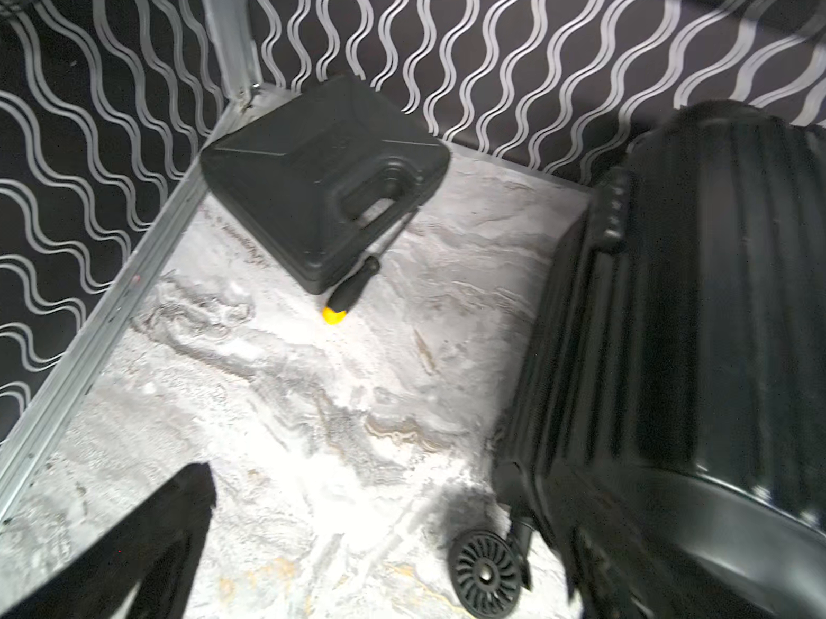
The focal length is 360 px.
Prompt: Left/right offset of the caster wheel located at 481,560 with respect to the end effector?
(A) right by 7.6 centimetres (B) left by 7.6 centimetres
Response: A

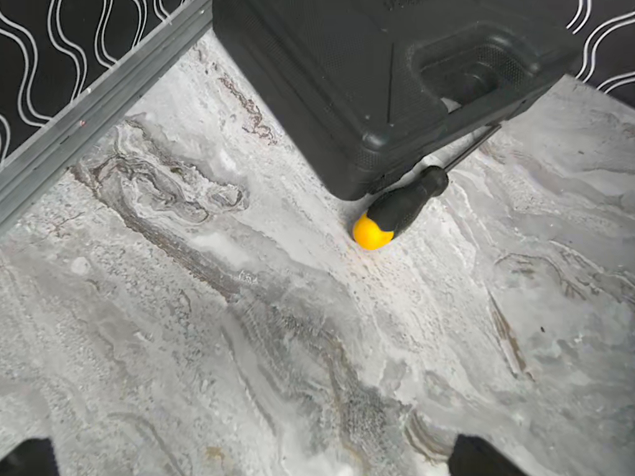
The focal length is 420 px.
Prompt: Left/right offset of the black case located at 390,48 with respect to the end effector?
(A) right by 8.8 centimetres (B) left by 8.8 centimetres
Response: A

